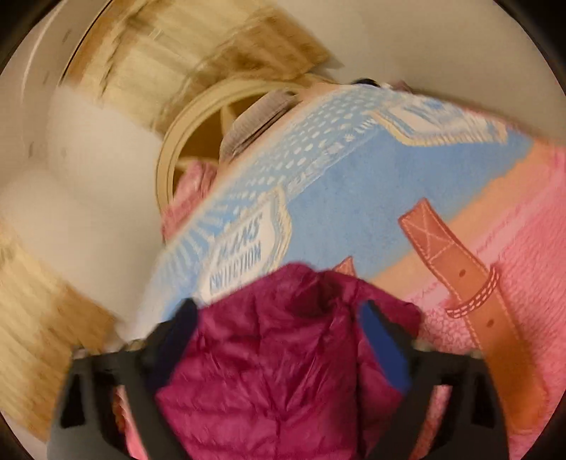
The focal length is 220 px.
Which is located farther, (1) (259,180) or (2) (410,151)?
(1) (259,180)

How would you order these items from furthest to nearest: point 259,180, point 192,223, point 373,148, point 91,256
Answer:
1. point 91,256
2. point 192,223
3. point 259,180
4. point 373,148

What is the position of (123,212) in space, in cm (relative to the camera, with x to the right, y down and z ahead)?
(-162.7, -32.9, 188.3)

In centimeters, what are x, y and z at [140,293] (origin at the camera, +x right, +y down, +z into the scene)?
(-137.1, 50.0, 183.9)

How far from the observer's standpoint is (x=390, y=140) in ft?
1.084

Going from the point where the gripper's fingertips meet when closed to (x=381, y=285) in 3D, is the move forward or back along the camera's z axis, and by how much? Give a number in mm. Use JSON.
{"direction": "forward", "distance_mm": 82}

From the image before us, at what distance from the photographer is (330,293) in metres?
0.217

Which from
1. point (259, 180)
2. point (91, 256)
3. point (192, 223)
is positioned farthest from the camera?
point (91, 256)

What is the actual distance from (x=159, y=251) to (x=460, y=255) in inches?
100.55

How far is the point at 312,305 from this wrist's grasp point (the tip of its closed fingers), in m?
0.101

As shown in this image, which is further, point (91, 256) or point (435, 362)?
point (91, 256)

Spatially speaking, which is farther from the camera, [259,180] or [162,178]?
[162,178]

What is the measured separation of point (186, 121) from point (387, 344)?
180.5 centimetres

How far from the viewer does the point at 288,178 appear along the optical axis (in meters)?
0.538

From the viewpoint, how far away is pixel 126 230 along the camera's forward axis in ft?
6.651

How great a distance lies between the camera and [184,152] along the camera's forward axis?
1.562 meters

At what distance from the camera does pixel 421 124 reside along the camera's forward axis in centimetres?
29.7

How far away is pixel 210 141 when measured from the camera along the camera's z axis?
152.5 centimetres

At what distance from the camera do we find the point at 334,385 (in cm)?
14.5

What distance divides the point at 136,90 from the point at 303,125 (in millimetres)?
1541

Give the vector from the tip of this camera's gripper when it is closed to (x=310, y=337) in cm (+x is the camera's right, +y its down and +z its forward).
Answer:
(3.0, 5.1, 5.8)

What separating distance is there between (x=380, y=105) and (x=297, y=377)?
1.995 feet

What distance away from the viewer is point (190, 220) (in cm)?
117.5

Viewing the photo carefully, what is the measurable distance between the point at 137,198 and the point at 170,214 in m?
0.769

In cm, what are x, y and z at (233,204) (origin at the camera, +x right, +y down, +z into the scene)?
(-15.3, -13.6, 74.4)

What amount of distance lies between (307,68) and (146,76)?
124.9 cm

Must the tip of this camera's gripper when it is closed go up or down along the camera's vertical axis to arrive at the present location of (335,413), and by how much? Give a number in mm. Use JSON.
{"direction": "down", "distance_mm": 97}
